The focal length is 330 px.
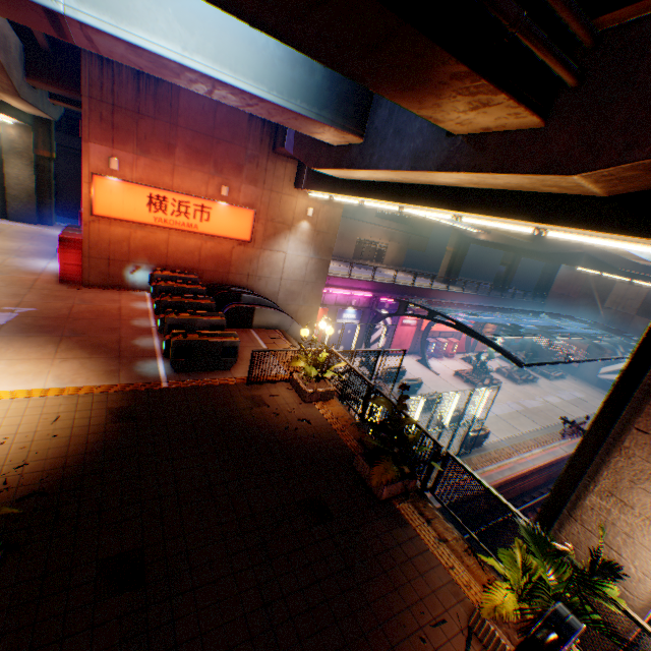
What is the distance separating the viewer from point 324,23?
4.29 m

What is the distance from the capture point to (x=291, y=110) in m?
8.60

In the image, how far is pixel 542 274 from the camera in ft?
199

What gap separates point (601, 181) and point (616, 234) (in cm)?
114

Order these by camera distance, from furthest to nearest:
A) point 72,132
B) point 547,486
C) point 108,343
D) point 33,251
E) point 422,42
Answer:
point 72,132 > point 547,486 > point 33,251 > point 108,343 > point 422,42

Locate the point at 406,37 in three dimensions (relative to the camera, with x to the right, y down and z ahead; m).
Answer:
(1.03, -3.67, 4.14)

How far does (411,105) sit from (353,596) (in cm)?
861

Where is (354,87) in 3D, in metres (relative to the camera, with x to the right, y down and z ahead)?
(0.81, -6.68, 9.15)

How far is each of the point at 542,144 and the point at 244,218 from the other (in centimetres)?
1342

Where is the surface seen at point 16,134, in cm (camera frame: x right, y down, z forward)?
(-1958, -1209, 2064)

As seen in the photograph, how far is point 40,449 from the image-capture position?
6.18 meters

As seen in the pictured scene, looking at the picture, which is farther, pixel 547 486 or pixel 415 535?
pixel 547 486

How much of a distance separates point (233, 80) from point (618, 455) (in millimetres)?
10745

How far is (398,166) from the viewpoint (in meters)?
8.58

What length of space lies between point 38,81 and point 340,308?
68.3 feet

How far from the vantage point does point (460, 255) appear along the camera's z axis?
45500 millimetres

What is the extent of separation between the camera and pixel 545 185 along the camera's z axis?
6.25 meters

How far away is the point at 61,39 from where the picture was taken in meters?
7.45

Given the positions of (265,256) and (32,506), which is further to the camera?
(265,256)

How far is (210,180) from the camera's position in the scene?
594 inches

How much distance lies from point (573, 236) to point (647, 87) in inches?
120

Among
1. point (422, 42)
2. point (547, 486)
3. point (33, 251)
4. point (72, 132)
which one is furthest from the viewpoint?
point (72, 132)

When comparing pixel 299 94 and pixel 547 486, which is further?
pixel 547 486
